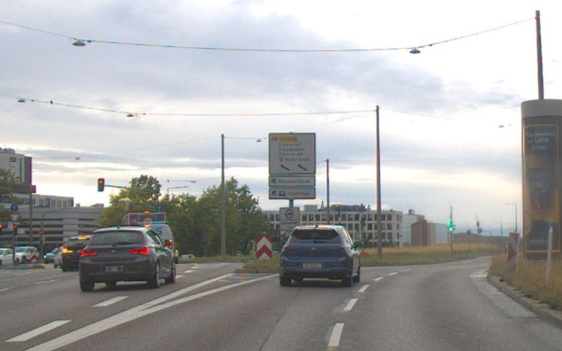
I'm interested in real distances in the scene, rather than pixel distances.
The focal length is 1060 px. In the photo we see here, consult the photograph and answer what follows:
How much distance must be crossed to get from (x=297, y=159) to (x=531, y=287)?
27.2 meters

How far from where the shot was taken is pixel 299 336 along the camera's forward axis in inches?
564

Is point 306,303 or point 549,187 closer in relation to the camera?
point 306,303

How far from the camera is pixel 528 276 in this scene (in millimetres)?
24641

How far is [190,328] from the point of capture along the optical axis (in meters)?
16.0

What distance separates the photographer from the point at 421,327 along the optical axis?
51.6 feet

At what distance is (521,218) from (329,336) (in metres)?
14.6

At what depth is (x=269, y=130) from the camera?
48.3 meters

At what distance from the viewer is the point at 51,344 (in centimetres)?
1411

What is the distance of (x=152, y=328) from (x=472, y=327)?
4717 millimetres

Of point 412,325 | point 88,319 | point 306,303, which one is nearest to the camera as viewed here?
point 412,325

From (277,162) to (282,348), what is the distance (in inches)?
1384

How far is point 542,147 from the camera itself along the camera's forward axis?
29163mm

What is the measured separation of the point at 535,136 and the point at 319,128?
19.5 meters

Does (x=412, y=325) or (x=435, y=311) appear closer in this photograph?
(x=412, y=325)

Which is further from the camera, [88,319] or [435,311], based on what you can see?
[435,311]

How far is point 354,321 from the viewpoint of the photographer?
55.0ft

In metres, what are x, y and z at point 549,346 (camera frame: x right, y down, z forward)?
(3.46, 2.11, 13.43)

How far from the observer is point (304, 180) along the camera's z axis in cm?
4808

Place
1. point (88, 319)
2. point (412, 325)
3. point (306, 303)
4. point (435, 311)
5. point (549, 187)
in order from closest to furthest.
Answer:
point (412, 325), point (88, 319), point (435, 311), point (306, 303), point (549, 187)

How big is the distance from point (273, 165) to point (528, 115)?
20.1m

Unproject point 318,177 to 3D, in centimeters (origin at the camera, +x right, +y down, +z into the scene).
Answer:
(167, 9, 4775)

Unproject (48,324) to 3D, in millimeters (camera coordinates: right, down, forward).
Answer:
(-3579, 2217, 17159)
